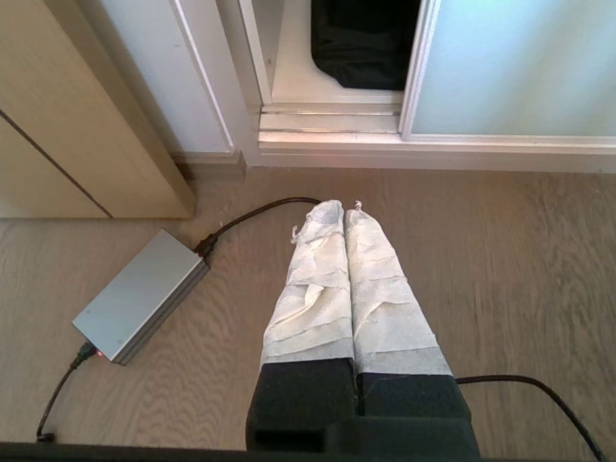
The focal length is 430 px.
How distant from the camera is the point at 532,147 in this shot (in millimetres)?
777

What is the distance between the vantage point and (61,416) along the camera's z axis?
2.274ft

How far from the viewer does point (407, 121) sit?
0.754 m

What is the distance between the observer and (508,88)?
66.7 centimetres

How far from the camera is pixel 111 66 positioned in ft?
1.663

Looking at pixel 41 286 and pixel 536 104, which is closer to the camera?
pixel 536 104

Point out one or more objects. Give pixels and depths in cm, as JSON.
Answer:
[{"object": "bag", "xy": [361, 39], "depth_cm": 77.9}]

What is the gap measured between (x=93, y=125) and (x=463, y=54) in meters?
0.519

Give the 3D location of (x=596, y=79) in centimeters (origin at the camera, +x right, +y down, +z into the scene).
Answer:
(42.9, -22.5, 63.8)

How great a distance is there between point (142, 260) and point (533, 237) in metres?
0.699

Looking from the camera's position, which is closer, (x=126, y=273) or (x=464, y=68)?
(x=464, y=68)

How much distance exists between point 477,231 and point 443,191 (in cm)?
10.1

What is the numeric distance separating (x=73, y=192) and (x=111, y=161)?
150mm

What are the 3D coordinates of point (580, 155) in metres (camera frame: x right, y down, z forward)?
(0.499, -0.139, 0.784)

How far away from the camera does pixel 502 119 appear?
0.732 m

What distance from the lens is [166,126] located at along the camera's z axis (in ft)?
2.417

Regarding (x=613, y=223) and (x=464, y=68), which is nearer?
(x=464, y=68)

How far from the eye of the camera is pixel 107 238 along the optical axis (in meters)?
0.829
